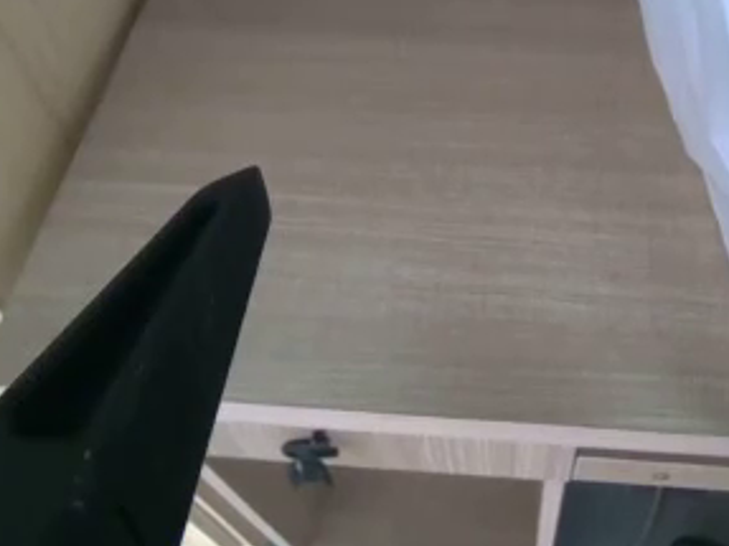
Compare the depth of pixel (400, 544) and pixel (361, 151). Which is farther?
I'd go with pixel (400, 544).
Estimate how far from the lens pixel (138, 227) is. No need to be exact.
Close to 19 inches.
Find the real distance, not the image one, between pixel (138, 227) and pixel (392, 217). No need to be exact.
About 5 inches.
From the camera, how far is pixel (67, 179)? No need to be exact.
Estimated at 20 inches.
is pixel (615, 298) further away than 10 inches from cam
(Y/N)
Y.
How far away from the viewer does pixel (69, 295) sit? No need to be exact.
Around 18 inches.
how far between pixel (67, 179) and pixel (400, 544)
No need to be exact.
Approximately 23 inches.
